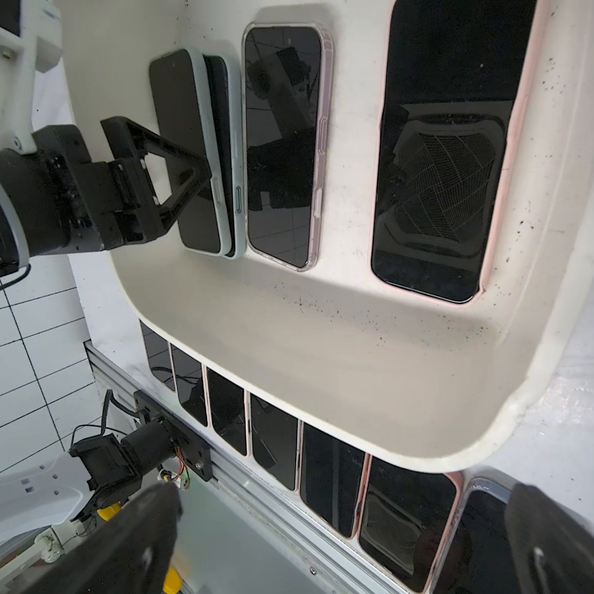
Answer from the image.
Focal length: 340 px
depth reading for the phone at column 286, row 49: 223 mm
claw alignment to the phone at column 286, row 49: 40 mm left, then 128 mm up
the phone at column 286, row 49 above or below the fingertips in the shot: above
